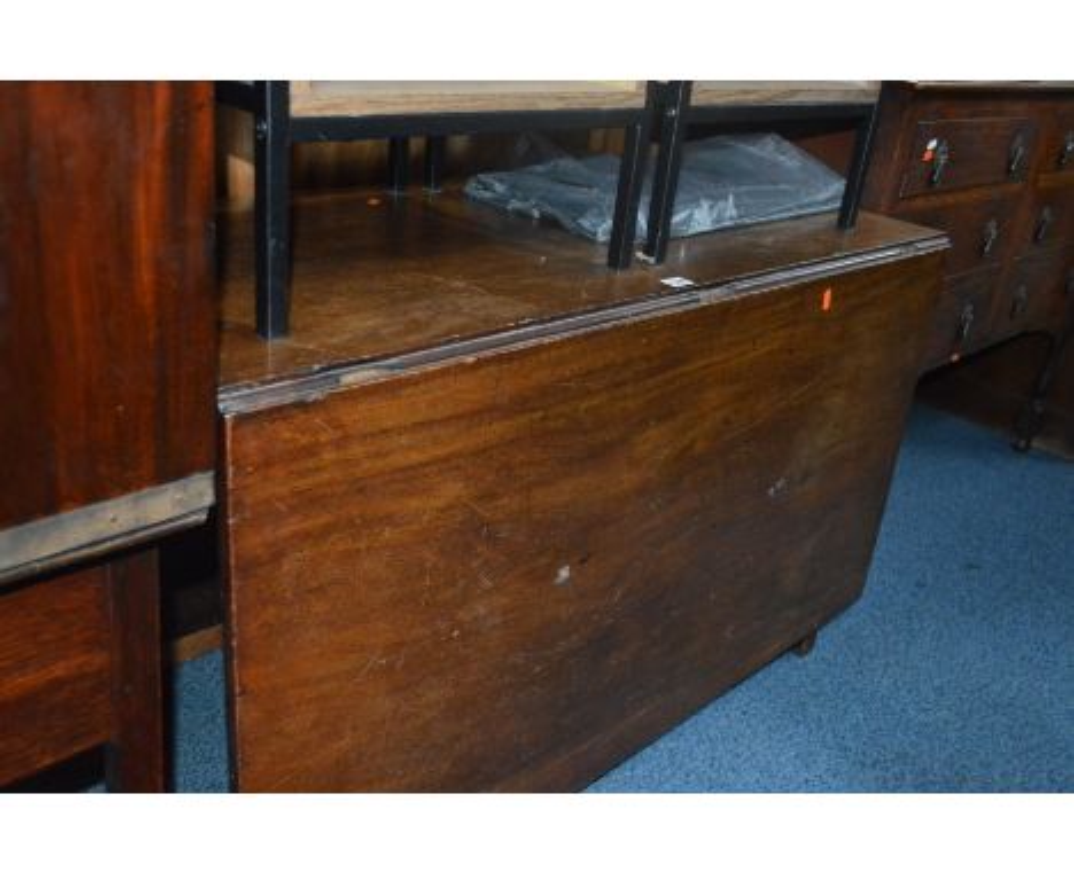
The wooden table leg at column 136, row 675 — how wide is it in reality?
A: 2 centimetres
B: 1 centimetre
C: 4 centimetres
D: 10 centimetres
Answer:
C
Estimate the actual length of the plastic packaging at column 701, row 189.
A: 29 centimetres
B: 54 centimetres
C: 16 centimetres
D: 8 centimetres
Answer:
B
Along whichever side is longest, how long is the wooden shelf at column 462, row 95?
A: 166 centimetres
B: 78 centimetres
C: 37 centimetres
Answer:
C
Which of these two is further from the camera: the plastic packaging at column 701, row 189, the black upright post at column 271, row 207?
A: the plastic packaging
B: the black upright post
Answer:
A
